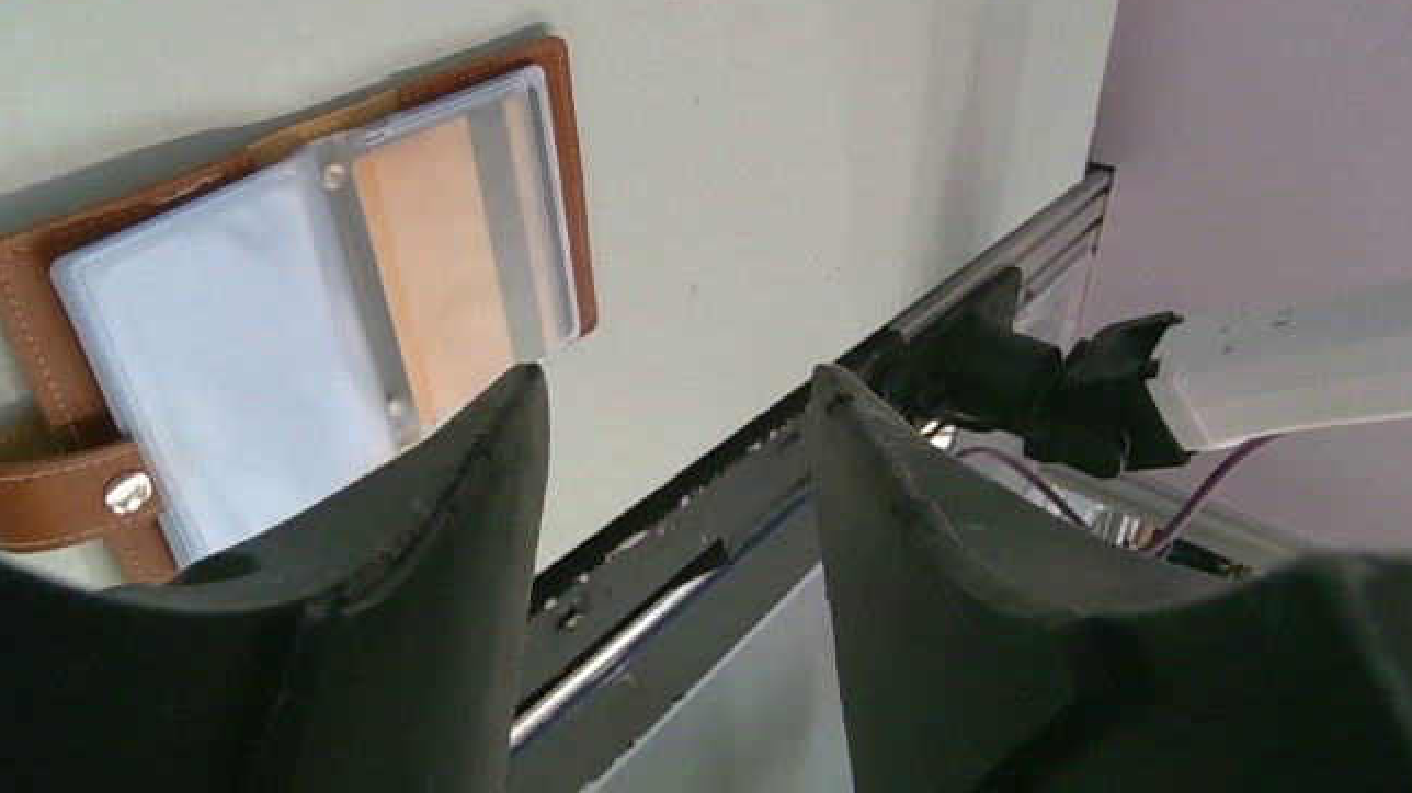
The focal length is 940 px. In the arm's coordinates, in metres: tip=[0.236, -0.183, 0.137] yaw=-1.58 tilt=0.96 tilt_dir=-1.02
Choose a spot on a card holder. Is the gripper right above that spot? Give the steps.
Card holder: at (64, 480)
Spot straight below the gripper: (284, 212)
Gap right in the picture ≈ -0.060 m
Gap up in the picture ≈ -0.041 m
Picture right, in the arm's axes = (cos(yaw), sin(yaw)) = (cos(-1.58), sin(-1.58)) = (-0.009, -1.000)
Picture up, in the arm's axes = (-sin(yaw), cos(yaw)) = (1.000, -0.009)
Move = gap right × picture right + gap up × picture up = -0.060 × (-0.009, -1.000) + (-0.041) × (1.000, -0.009) = (-0.040, 0.060) m
Goal = tip + move = (0.236, -0.183) + (-0.040, 0.060) = (0.196, -0.123) m
Length of the move = √((-0.040)² + 0.060²) = 0.072 m
Lined up (within 0.02 m)? 0.072 ≥ 0.02, so no
